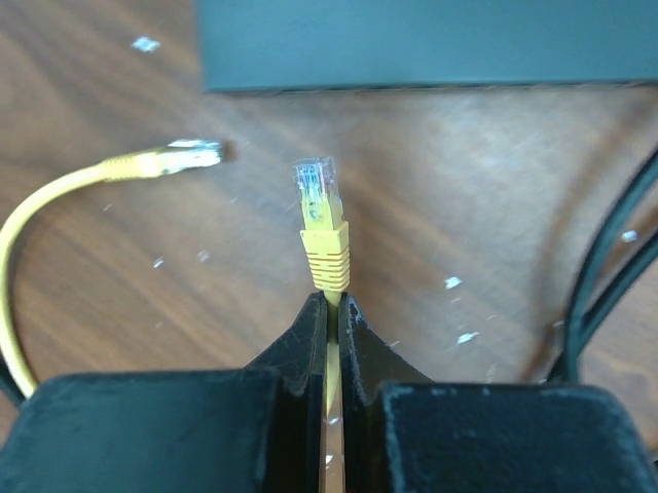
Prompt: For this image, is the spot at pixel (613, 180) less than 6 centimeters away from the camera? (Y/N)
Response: N.

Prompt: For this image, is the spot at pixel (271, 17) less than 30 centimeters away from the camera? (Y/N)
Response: Y.

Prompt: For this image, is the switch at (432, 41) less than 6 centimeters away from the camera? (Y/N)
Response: N.

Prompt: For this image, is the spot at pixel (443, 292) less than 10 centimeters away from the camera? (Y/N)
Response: N.

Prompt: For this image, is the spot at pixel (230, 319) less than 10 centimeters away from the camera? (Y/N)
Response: N.

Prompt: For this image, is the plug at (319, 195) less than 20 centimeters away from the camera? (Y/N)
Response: Y.

